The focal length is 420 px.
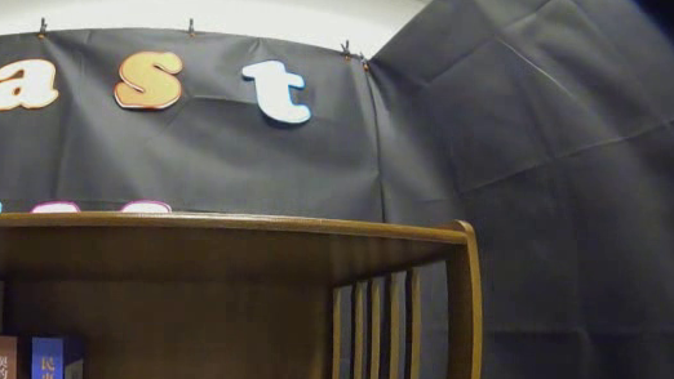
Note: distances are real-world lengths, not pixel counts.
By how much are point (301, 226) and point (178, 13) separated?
1.38 metres

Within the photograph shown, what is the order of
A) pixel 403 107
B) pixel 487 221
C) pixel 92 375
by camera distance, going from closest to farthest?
pixel 92 375 < pixel 487 221 < pixel 403 107

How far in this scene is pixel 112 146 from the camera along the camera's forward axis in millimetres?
992

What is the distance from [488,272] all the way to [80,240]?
931 millimetres

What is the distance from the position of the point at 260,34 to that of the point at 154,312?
4.061 ft

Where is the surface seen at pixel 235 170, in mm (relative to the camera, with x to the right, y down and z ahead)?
(-260, -57, 1092)

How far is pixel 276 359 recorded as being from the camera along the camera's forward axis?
612mm

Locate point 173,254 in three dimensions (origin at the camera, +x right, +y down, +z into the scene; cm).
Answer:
(-16.9, 7.6, 40.9)

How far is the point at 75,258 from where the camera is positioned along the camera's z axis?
1.275 feet

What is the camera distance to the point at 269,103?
4.114 feet

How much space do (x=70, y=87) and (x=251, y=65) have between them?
557 mm

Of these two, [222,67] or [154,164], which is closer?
[154,164]

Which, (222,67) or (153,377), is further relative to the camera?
(222,67)

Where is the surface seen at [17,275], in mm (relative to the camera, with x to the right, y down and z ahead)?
(-431, 117, 446)

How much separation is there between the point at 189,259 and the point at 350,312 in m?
0.32

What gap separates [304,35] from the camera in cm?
153.2

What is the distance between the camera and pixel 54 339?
14.28 inches

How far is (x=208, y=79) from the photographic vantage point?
1.22 m

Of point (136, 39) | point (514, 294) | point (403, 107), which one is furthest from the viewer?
point (403, 107)

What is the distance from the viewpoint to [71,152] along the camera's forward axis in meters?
0.94

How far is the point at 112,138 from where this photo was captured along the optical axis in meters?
1.00

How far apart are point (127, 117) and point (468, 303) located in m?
1.01

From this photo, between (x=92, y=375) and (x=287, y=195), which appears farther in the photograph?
(x=287, y=195)
